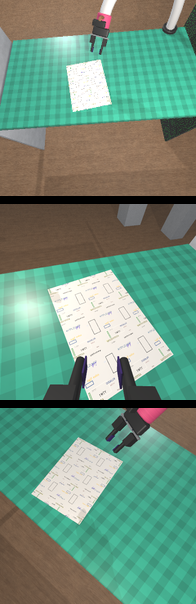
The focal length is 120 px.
The spot at pixel (18,350) and the spot at pixel (29,399) differ in depth, and the closer of them is the spot at pixel (29,399).
Along the camera's viewing axis, the spot at pixel (112,222) is 215.7 cm out.
The spot at pixel (195,328) appears at a camera distance of 32.5 cm.
From the camera, the spot at pixel (143,222) is more distant than the spot at pixel (9,376) by 201.2 cm.
The direct distance between the spot at pixel (29,399) and the spot at pixel (54,372) works out to 5.6 cm.
The depth at the spot at pixel (54,372) is 24.9 cm.
The distance of the spot at pixel (9,376) from the spot at pixel (195,328) is about 44.7 cm.
